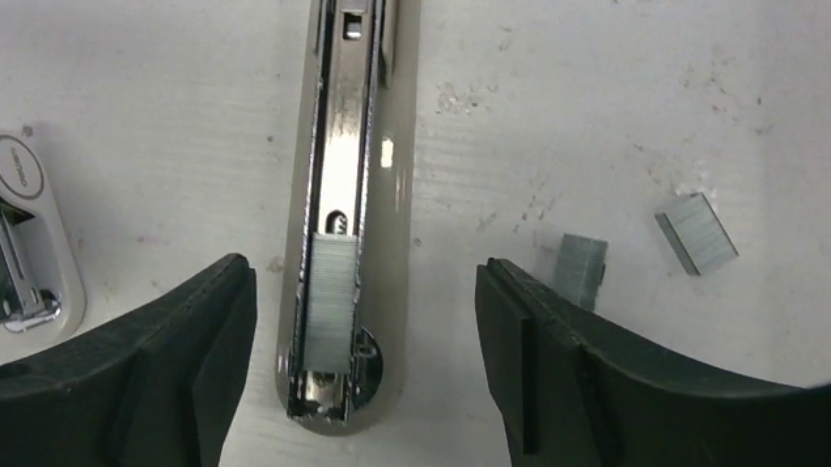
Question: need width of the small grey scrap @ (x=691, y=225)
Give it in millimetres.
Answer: 14mm

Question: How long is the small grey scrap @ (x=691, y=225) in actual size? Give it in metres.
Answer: 0.021m

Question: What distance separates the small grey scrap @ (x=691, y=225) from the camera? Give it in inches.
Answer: 6.2in

